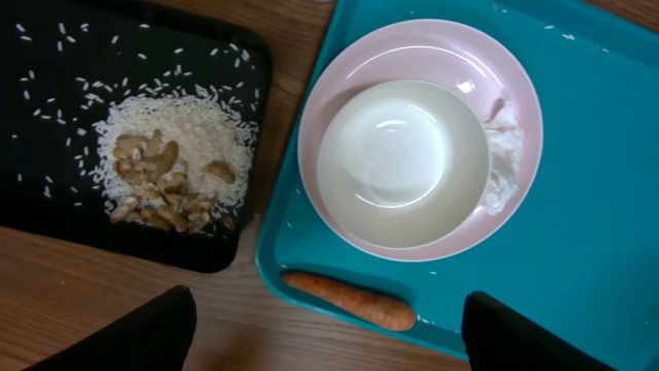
Question: The point at (x=291, y=128) from the point at (x=258, y=238), distance?
(1) 10 cm
(2) 19 cm
(3) 37 cm
(4) 74 cm
Answer: 1

Question: The point at (x=283, y=307) from the point at (x=545, y=111), distance?
(1) 55 cm
(2) 29 cm
(3) 15 cm
Answer: 2

Question: The point at (x=482, y=278) from the point at (x=449, y=342), distance?
(1) 14 cm
(2) 7 cm
(3) 3 cm
Answer: 2

Question: How far is the point at (x=482, y=278) from where the picture was taken?
(1) 7 cm
(2) 15 cm
(3) 3 cm
(4) 31 cm
Answer: 4

Question: In this picture, how far from the camera is the point at (x=258, y=238)?
(1) 56 cm
(2) 29 cm
Answer: 2

